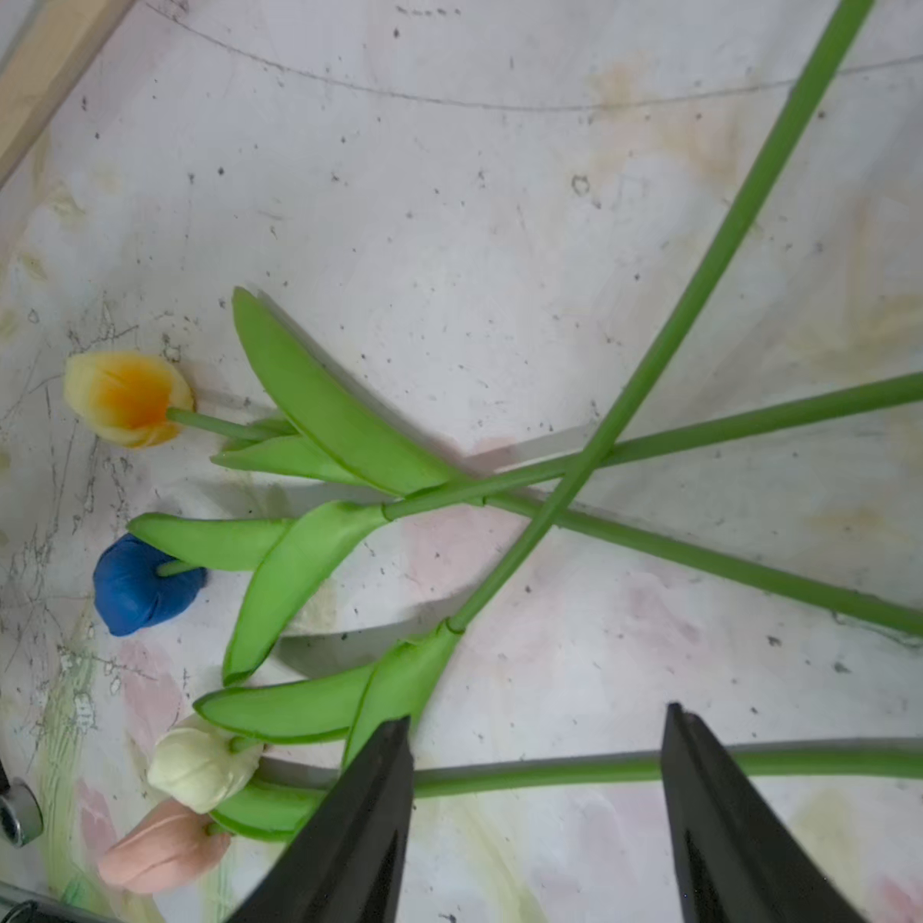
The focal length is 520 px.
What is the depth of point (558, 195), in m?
0.130
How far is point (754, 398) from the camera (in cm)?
11.7
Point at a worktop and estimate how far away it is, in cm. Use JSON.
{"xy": [841, 199], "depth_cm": 10.4}
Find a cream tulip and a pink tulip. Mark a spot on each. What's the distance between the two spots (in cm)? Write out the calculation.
Cream tulip: at (202, 758), depth ≈ 19.9 cm
Pink tulip: at (161, 848), depth ≈ 21.9 cm
Difference in the image plane ≈ 5.5 cm
Depth difference = 21.9 - 19.9 = 2.0 cm
Total distance = √(difference in the image plane² + depth difference²) = √(5.5² + 2.0²) = 5.9 cm
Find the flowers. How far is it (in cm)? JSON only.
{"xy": [352, 448], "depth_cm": 15.6}
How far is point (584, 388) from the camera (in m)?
0.134
